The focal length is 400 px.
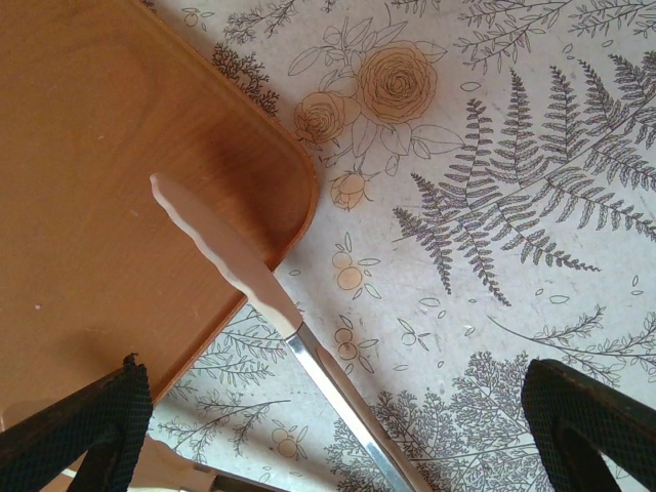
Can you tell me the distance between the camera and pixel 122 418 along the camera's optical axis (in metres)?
0.084

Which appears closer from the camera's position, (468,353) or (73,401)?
(73,401)

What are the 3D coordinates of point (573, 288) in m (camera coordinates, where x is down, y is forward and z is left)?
(0.018, 0.185, -0.114)

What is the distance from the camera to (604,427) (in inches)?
2.70

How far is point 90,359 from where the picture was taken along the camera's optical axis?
22.1 centimetres

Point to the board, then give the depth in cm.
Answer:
[103,154], 21.7 cm

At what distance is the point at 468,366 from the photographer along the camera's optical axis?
0.193 metres

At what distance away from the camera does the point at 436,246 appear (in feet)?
0.638

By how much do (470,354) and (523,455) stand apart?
0.054m

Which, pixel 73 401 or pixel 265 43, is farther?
pixel 265 43

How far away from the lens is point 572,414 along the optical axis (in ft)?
0.253

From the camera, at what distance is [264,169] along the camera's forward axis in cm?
20.4

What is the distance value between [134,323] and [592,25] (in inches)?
10.68

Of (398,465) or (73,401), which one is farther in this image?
(398,465)

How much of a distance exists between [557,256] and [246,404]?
0.563 feet

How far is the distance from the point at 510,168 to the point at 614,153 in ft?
0.150

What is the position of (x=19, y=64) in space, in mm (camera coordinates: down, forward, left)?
(-105, 224, 175)

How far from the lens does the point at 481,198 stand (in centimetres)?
19.1
